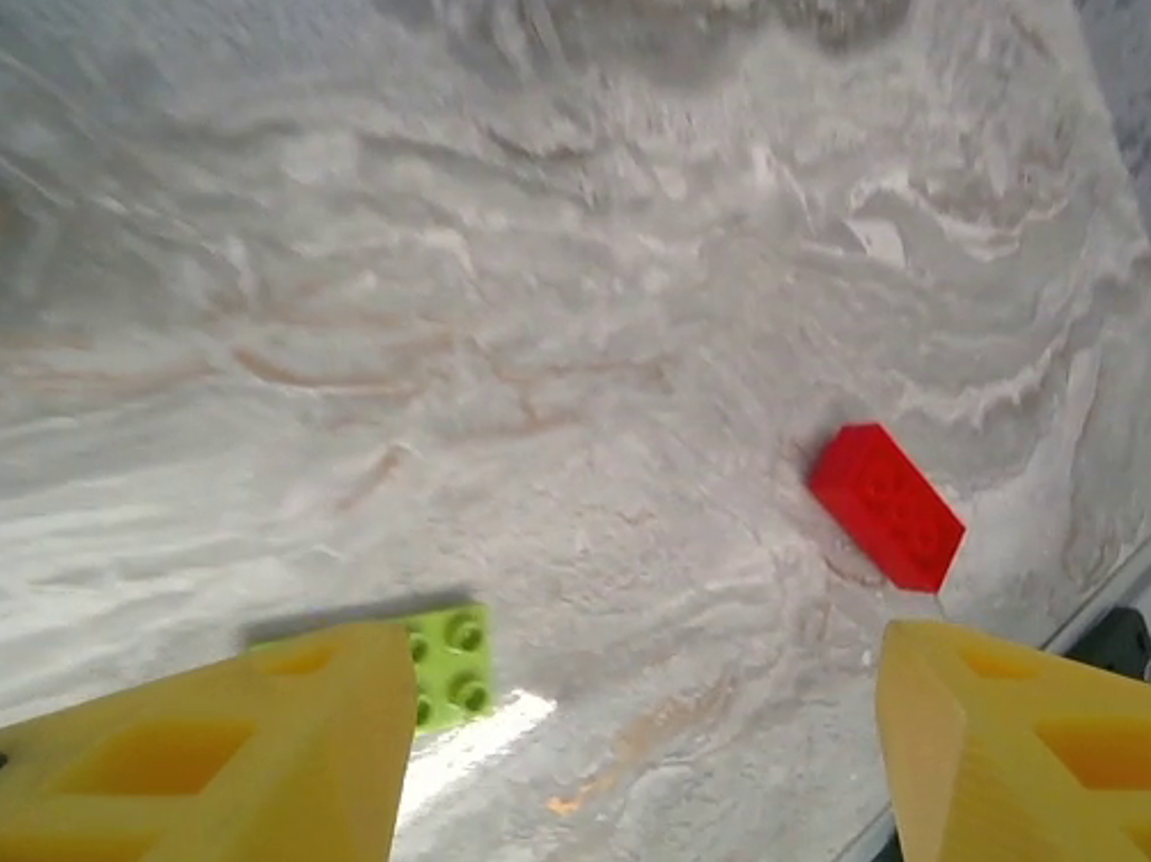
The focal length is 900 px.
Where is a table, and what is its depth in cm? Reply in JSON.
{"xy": [464, 287], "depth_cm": 27.5}
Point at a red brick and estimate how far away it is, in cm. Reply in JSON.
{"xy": [886, 505], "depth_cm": 33.4}
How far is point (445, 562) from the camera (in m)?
0.26
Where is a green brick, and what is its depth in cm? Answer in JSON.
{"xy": [455, 661], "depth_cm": 24.7}
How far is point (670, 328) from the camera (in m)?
0.32
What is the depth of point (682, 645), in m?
0.30
